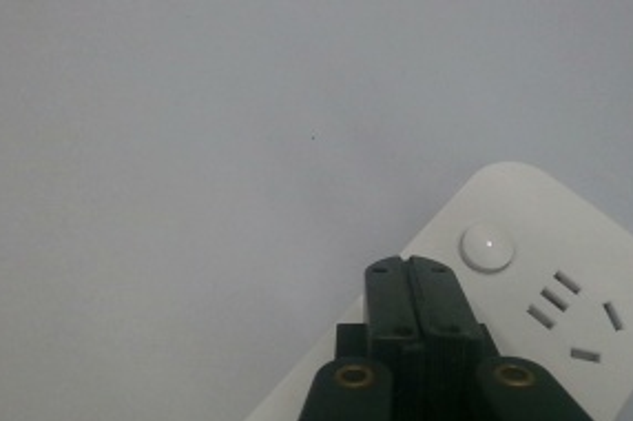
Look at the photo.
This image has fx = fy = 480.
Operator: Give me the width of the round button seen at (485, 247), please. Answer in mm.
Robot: roughly 14 mm
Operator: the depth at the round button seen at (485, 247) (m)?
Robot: roughly 0.129 m
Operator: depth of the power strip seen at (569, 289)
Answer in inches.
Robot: roughly 5.0 in
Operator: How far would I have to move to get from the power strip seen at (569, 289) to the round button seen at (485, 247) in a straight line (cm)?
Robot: roughly 2.5 cm
